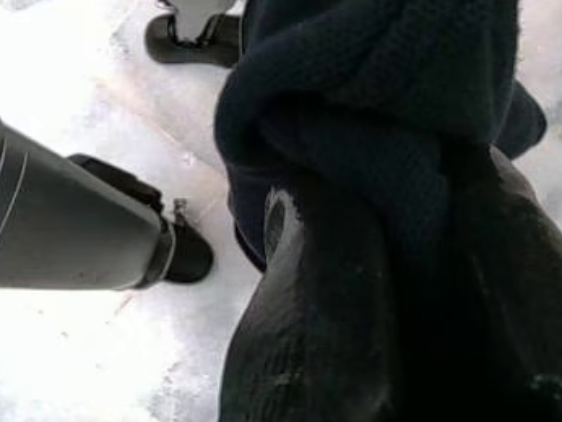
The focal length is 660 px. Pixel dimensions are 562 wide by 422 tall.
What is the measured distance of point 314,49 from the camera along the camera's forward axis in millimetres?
67

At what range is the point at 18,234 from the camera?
29.3cm

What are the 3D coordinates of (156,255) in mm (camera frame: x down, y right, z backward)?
(29, -82, -442)

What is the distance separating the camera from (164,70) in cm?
81.7

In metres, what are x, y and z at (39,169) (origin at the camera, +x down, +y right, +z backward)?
(-0.019, -0.109, -0.301)

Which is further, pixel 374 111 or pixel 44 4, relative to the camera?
pixel 44 4

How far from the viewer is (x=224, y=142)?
8.5 centimetres

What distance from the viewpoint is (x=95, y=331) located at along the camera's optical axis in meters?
0.778

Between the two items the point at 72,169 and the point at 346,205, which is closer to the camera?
the point at 346,205

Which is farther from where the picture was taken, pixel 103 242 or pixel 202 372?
pixel 202 372

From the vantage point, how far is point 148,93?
814mm

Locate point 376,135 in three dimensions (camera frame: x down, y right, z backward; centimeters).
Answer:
(-0.8, 1.0, -6.9)

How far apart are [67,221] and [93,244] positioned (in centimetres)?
3.0

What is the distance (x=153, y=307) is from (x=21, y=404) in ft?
0.594

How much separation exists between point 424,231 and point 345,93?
0.017 metres

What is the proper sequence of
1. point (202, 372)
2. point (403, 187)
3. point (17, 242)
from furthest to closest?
point (202, 372), point (17, 242), point (403, 187)

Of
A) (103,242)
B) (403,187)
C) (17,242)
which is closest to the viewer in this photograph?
(403,187)

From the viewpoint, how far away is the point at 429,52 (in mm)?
65

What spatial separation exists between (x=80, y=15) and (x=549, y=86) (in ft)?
1.995

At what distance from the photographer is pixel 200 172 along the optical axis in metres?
0.802

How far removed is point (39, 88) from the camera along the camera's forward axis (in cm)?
81.7

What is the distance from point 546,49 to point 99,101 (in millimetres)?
577

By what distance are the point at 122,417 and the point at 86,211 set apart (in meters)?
0.496
